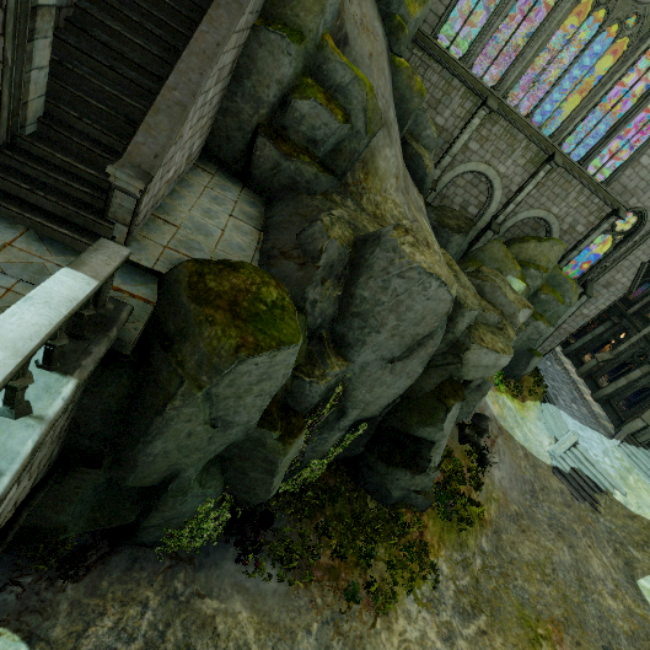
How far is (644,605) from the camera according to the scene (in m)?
16.8

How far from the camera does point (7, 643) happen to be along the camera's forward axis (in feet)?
23.9

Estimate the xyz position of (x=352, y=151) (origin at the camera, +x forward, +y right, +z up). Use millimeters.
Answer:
(12455, 863, 5378)

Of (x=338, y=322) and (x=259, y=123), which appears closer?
(x=338, y=322)

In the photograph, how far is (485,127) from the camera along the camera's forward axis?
20234 mm

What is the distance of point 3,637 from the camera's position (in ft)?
24.0

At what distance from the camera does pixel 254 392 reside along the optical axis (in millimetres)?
7017

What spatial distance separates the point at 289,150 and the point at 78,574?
36.9ft

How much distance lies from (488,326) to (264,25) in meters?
10.2

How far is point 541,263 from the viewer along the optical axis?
2268cm

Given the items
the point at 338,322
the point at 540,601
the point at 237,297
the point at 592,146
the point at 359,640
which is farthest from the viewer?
the point at 592,146

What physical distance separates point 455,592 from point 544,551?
6.17 metres

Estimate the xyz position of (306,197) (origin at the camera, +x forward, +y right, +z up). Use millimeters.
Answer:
(11316, -504, 3599)

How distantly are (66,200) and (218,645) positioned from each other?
32.0 ft

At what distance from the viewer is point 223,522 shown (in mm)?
10336

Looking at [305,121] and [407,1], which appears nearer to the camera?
[305,121]

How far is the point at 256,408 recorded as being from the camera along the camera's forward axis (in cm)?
744

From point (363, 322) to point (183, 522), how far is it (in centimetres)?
617

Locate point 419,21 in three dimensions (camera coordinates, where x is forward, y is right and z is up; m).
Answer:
(16.25, 3.85, 12.24)

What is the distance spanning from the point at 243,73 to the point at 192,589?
1280cm

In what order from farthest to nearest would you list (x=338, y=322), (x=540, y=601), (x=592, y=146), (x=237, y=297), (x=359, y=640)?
1. (x=592, y=146)
2. (x=540, y=601)
3. (x=359, y=640)
4. (x=338, y=322)
5. (x=237, y=297)

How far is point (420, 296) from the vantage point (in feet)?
28.4

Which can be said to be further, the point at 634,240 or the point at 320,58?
the point at 634,240
